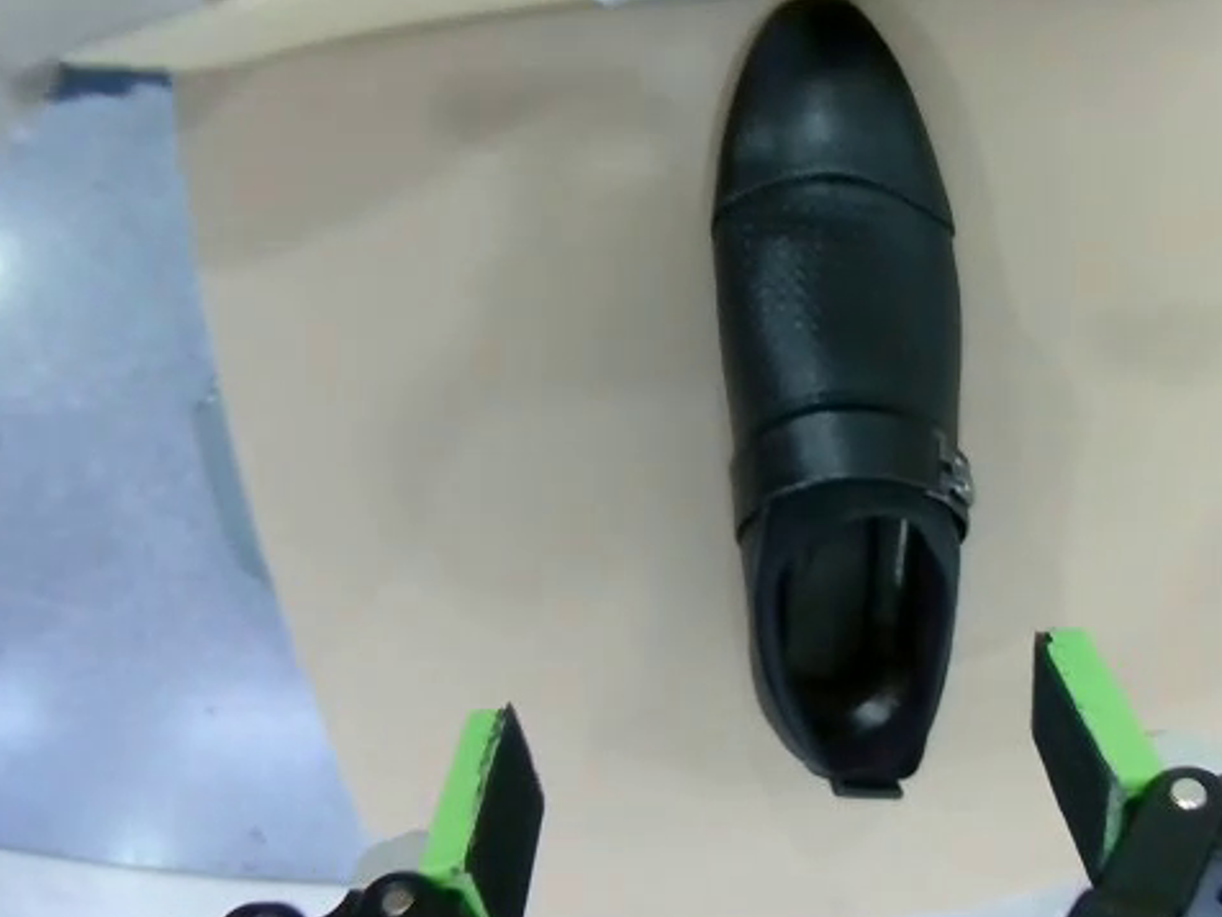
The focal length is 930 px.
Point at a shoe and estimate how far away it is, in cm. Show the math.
Position in the image: (840, 327)
Opposite edges: (731, 403), (959, 388)
Size in pixels = sqrt((959 - 731)**2 + (403 - 388)**2) = 228 px
Physical size ~ 7.8 cm
Distance from the camera = focal length * physical size / size in pixels = 930 * 7.8 / 228 = 31.8 cm
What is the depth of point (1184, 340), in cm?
36.8
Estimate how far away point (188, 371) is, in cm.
124.6
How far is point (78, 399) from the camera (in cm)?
124.8
